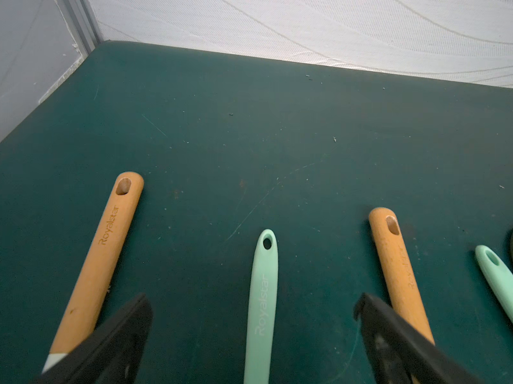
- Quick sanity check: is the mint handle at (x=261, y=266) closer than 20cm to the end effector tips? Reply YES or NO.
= YES
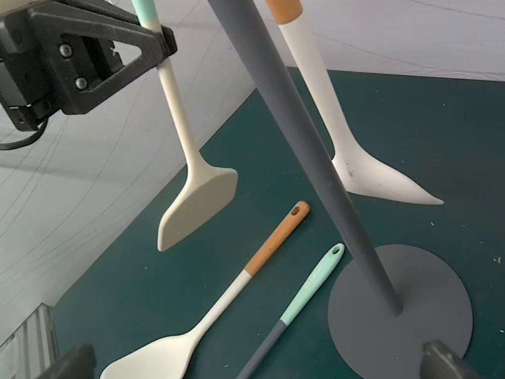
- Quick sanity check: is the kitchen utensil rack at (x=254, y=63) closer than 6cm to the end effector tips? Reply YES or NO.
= NO
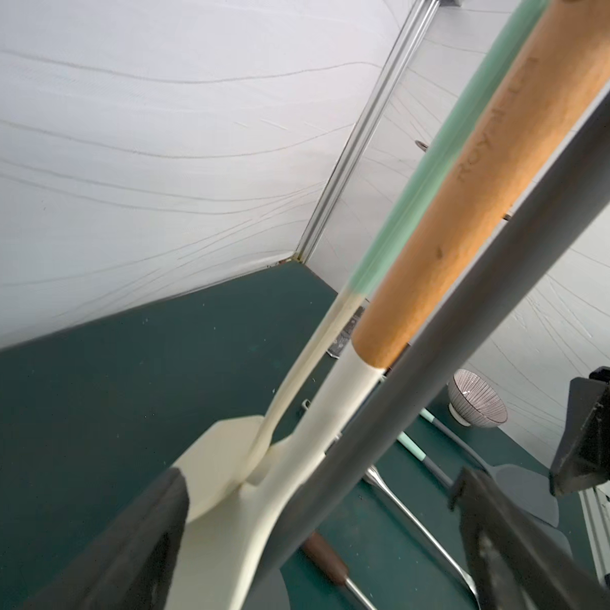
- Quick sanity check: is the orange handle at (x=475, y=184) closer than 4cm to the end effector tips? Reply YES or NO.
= NO
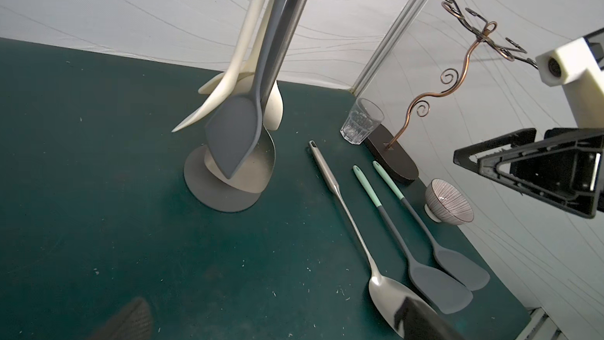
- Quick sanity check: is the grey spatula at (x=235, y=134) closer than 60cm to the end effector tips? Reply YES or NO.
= YES
